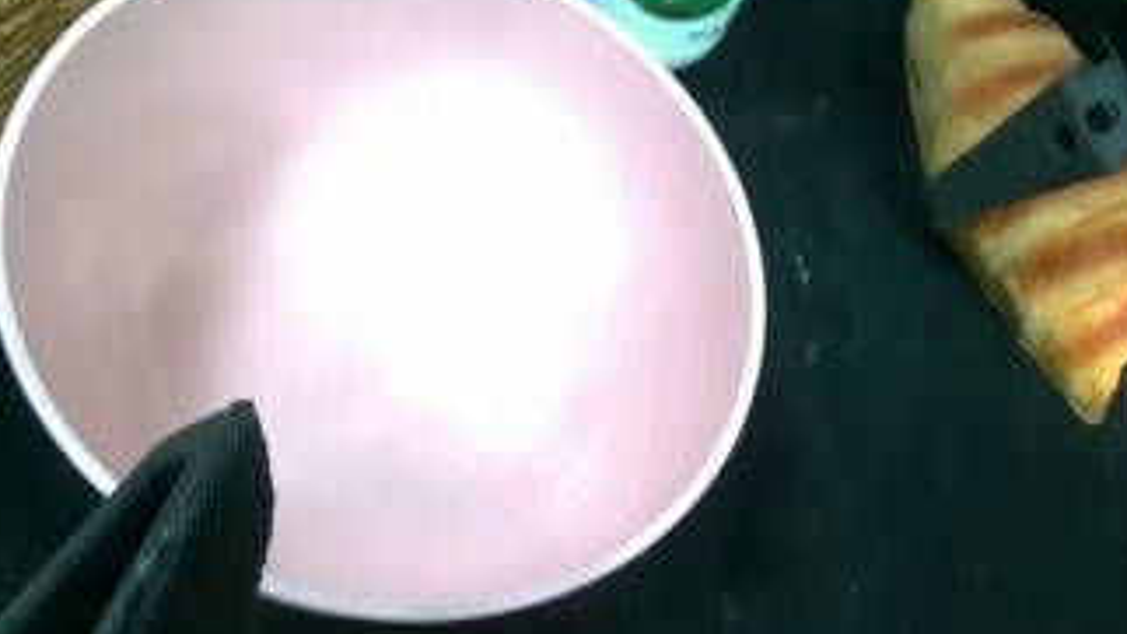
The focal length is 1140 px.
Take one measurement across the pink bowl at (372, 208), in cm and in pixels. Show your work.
Real size ≈ 14.8 cm
Opposite edges: (47, 59), (713, 479)
Size in the image = √((713 - 47)² + (479 - 59)²) = 787 px
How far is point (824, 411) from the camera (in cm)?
31.7
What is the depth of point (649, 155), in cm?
25.9
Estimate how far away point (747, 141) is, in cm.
34.4
